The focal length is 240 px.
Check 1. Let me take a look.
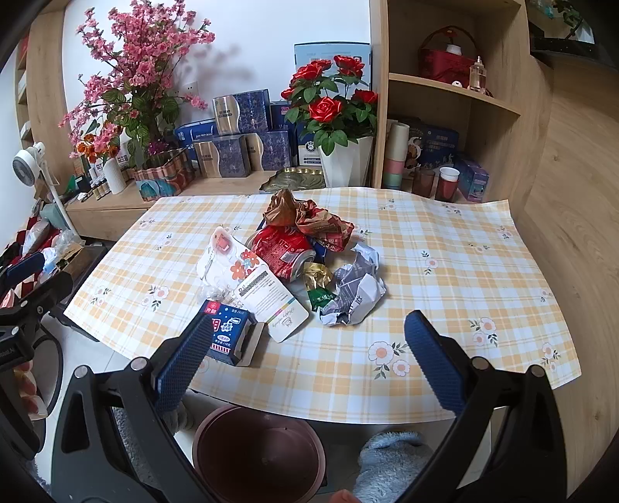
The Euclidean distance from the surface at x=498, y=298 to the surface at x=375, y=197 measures 42.8 centimetres.
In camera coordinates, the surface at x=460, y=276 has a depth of 41.6 centimetres.
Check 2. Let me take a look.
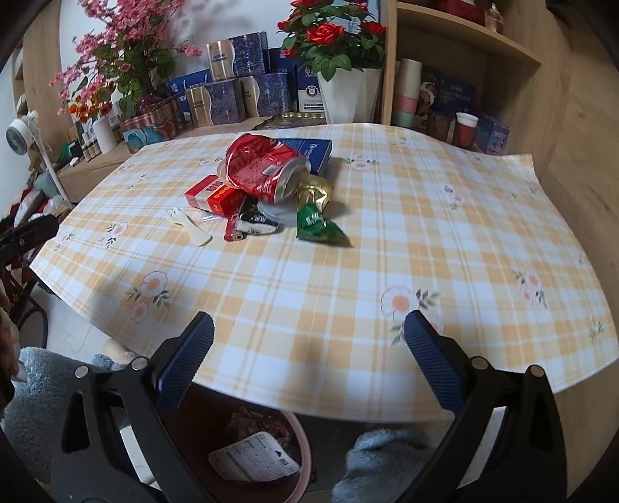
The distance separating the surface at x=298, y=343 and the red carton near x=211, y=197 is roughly 21.2 centimetres.
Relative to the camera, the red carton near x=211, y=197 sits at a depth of 28.7 centimetres.
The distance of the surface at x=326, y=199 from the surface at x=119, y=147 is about 121.1 centimetres.
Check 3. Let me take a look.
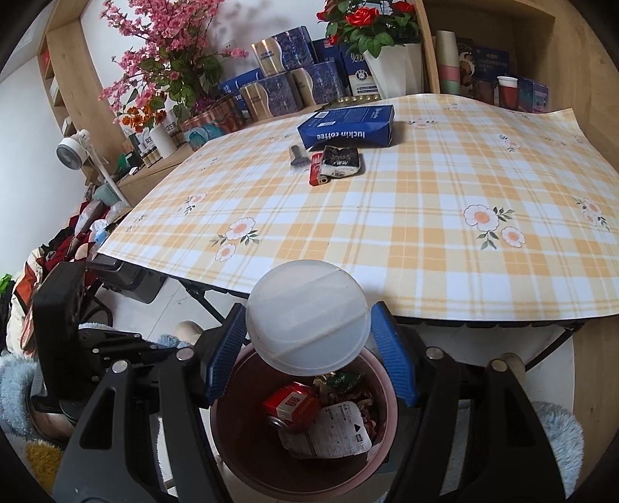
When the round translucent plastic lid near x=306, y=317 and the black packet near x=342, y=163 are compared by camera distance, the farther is the black packet.
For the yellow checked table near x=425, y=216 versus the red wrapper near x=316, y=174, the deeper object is the red wrapper.
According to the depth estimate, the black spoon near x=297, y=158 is 37.4 centimetres from the camera.
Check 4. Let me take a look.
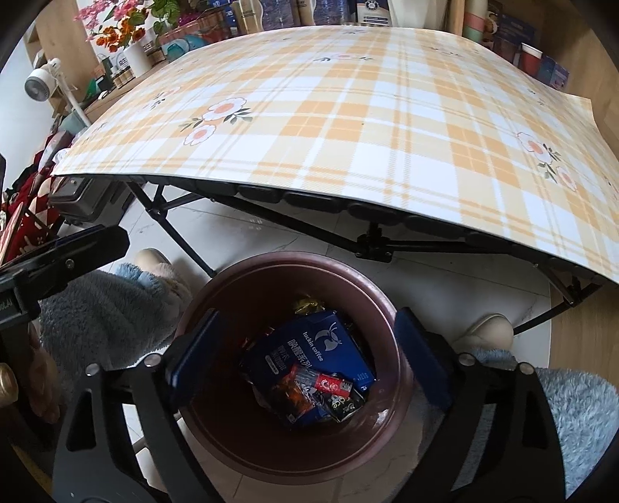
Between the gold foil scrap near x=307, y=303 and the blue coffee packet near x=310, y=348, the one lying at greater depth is the gold foil scrap.
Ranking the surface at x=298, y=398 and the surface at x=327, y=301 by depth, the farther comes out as the surface at x=327, y=301.
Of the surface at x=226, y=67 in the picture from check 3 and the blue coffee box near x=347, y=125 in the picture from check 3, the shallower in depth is the blue coffee box near x=347, y=125 in the picture from check 3.
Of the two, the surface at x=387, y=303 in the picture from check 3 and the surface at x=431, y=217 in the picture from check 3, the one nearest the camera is the surface at x=387, y=303 in the picture from check 3.
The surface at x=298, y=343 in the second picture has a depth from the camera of 18.8 centimetres.
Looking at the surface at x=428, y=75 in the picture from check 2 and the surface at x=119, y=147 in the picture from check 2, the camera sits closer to the surface at x=428, y=75 in the picture from check 2.
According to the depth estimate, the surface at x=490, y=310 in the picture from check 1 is 34.6 centimetres from the camera.
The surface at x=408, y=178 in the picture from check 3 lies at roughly 25.9 centimetres from the camera.
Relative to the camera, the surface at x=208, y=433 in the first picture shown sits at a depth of 34.8 centimetres.
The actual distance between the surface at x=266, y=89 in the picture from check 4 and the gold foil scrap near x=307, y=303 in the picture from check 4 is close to 28.9 centimetres.
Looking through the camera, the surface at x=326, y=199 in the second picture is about 27.3 centimetres away.
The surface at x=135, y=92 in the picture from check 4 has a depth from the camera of 32.8 centimetres.
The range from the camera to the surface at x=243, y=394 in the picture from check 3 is 33.0 centimetres.
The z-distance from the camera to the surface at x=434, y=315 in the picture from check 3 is 14.4 centimetres.
